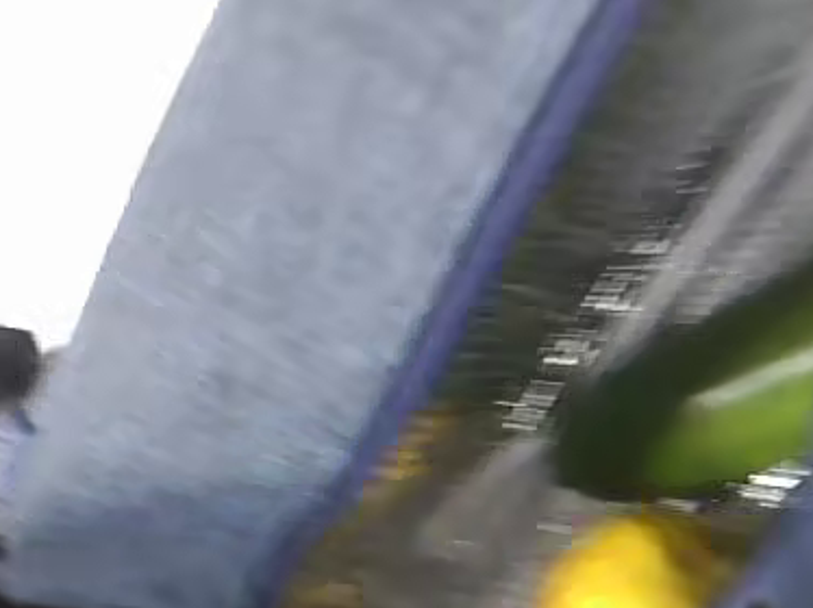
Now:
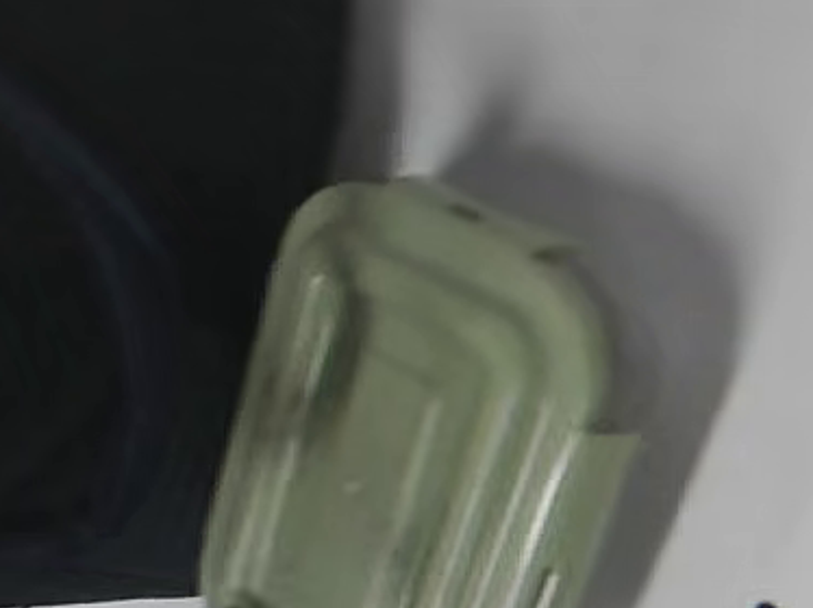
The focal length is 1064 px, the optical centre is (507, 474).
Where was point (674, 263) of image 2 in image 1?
out of view
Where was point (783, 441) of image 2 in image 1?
out of view
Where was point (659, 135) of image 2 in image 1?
out of view
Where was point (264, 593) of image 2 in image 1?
out of view
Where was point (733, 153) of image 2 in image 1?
out of view
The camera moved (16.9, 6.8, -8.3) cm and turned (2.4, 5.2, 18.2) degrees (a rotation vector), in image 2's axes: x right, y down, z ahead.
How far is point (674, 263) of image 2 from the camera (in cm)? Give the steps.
In image 1: out of view, so can't triangulate
Depth: about 27.4 cm
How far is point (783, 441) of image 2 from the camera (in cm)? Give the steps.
In image 1: out of view, so can't triangulate
Depth: about 26.0 cm
